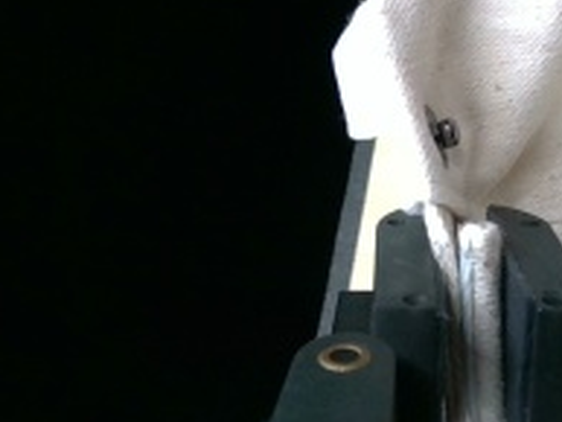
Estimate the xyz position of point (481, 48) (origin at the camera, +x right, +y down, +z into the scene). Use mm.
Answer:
(49, -40, 147)

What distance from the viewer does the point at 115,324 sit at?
3.743 ft

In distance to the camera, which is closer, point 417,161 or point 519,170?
point 417,161

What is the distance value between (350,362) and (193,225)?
3.693ft

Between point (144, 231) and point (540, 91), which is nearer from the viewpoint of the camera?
point (540, 91)

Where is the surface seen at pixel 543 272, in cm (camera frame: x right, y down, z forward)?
(3.5, 0.8, 8.0)

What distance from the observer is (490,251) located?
0.087 meters

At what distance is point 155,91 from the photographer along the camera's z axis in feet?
3.726

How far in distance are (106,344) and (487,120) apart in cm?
106.9

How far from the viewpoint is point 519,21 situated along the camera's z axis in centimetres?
14.8

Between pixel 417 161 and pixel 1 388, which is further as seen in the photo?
pixel 1 388

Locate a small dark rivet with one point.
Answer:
(449,132)

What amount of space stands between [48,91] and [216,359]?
0.544 metres

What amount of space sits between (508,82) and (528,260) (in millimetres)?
84

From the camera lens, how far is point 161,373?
1181 millimetres

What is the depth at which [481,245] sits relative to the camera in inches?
3.45

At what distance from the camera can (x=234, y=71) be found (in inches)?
47.27

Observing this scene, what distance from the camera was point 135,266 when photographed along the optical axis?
114.7cm
